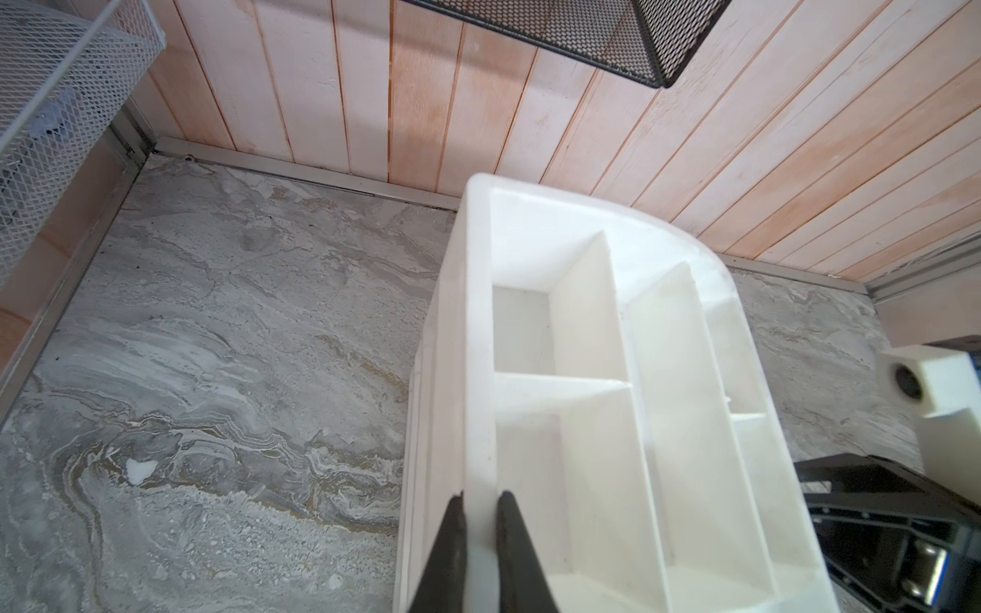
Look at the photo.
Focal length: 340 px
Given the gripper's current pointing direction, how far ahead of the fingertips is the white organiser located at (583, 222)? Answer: 10.3 cm
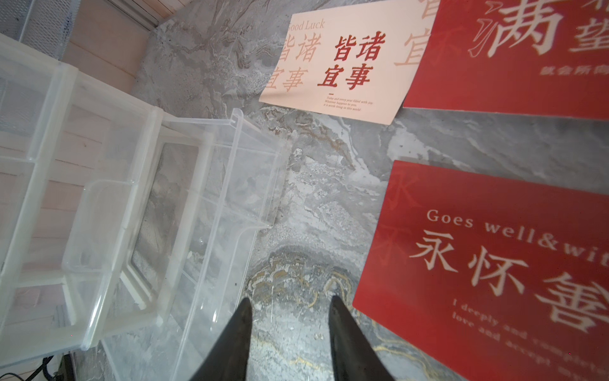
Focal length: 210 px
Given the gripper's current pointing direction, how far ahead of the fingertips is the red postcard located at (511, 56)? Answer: 7.0 cm
